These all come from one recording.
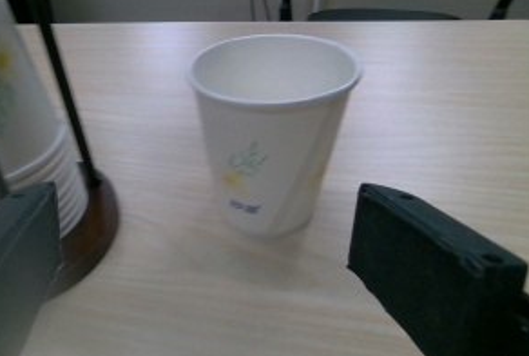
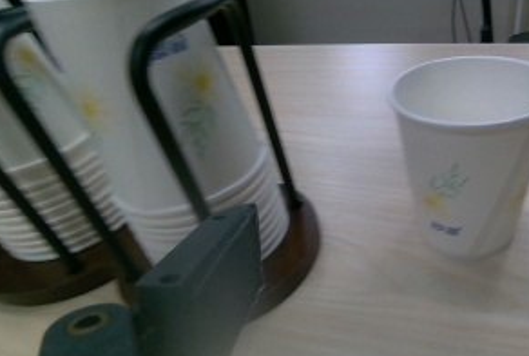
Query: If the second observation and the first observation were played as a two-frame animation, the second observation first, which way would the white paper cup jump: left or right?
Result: left
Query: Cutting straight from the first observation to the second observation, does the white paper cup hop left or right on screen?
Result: right
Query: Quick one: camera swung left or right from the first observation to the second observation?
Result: left
